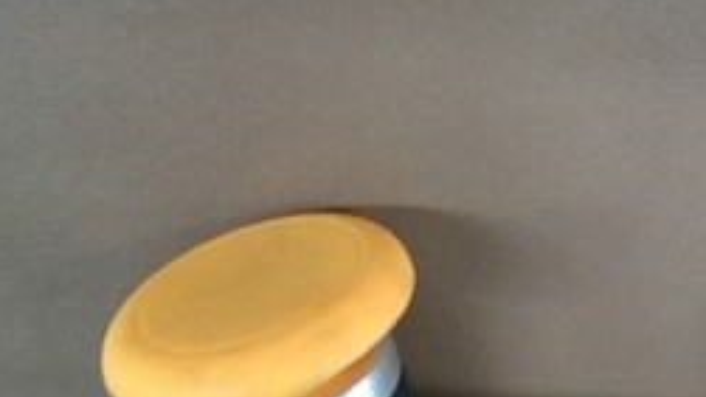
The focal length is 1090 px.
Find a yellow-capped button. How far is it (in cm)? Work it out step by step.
Location: (237, 336)
Edge pixels: (101, 364), (412, 287)
Apparent size = √((412 − 101)² + (364 − 287)²) = 320 px
True size ≈ 3.9 cm
Depth = focal length × true size ÷ apparent size = 1090 × 3.9 ÷ 320 = 13.3 cm
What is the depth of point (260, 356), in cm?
12.7
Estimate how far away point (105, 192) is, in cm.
15.0
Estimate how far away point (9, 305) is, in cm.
15.5
